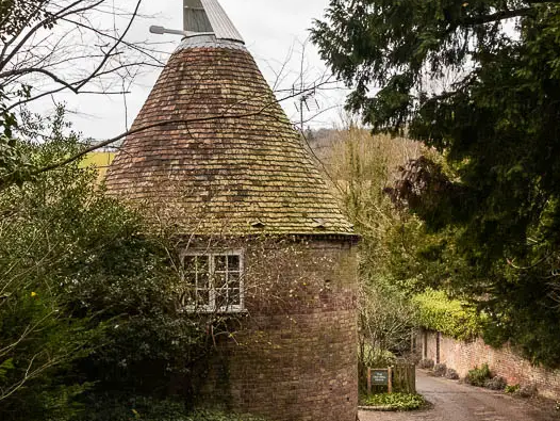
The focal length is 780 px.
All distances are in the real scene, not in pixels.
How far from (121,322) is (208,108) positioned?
5300mm

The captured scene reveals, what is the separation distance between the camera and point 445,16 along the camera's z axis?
9.17 meters

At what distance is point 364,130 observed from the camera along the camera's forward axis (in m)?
36.4

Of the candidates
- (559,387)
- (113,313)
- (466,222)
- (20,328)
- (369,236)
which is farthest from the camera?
(369,236)

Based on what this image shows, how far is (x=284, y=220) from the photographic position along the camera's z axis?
55.3 feet

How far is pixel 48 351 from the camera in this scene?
7.72m

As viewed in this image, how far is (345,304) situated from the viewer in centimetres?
1780

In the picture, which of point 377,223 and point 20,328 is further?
point 377,223

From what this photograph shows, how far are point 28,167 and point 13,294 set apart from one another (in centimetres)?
150

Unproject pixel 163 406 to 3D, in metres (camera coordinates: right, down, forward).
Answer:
(-2.33, 3.94, 15.57)

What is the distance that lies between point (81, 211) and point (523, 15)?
8.87 m

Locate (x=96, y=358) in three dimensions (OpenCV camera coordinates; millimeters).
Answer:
(-3582, 2917, 15435)

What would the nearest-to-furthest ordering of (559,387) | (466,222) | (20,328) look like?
(20,328)
(466,222)
(559,387)

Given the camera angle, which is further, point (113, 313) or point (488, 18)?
point (113, 313)

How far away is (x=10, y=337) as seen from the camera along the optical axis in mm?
8521

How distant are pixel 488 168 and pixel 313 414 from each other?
8957 mm

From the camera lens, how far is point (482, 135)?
9.60m

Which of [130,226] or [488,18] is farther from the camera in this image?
[130,226]

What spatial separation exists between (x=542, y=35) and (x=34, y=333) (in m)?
6.08

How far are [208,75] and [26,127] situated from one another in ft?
31.7

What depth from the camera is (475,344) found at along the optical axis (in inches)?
1330

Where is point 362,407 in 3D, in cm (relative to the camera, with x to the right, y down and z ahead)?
(283, 678, 2609)

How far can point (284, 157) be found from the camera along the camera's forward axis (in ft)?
59.7
